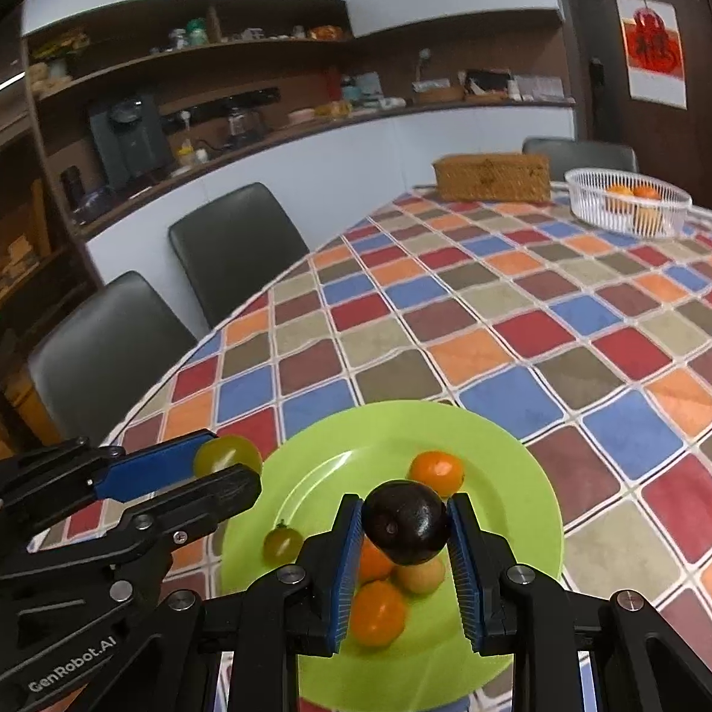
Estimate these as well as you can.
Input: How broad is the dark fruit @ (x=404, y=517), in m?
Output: 0.03 metres
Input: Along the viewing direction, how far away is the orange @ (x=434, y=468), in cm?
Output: 23 centimetres
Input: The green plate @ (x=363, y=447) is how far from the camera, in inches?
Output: 11 inches
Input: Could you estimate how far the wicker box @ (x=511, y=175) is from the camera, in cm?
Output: 65 centimetres
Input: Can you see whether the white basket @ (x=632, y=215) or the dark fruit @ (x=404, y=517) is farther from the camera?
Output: the white basket
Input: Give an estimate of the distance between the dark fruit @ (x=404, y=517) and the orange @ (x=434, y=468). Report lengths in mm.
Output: 123 millimetres
